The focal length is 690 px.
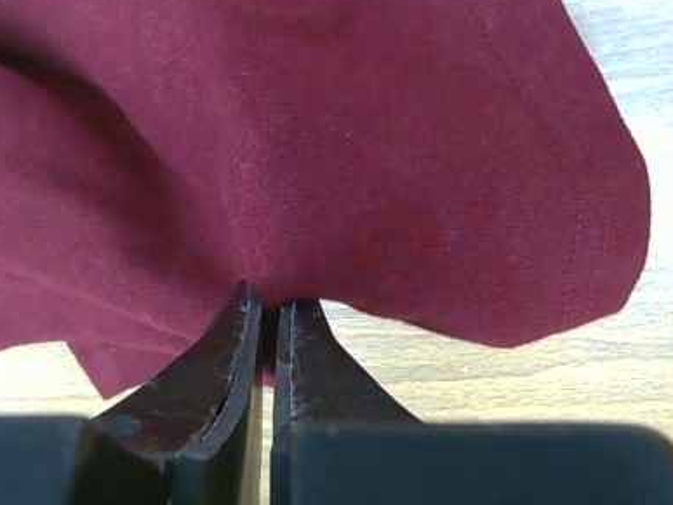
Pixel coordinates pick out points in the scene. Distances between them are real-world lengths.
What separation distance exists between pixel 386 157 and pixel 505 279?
4.5 centimetres

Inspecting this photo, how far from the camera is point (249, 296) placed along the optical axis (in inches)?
5.12

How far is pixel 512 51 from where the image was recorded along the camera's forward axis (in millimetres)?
179

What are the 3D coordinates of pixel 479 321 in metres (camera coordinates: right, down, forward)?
(0.038, 0.018, 0.188)

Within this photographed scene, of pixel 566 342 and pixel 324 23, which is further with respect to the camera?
pixel 566 342

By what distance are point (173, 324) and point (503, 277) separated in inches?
3.94

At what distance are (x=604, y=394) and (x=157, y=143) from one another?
166mm

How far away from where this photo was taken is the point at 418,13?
18.0 cm

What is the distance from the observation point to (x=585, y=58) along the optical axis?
17.8 cm

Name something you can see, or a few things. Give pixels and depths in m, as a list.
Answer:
- maroon cloth (265, 115): 0.171 m

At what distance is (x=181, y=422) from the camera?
0.07 m

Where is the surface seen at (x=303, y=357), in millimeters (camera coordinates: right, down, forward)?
(-5, 15, 99)

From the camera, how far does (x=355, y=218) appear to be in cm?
16.9

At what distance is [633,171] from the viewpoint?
0.603 feet

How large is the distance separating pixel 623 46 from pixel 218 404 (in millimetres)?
155

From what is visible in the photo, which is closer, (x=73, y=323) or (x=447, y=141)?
(x=447, y=141)

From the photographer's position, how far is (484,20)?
0.18 metres

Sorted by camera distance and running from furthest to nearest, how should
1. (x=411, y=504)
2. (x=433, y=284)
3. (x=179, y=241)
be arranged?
1. (x=179, y=241)
2. (x=433, y=284)
3. (x=411, y=504)
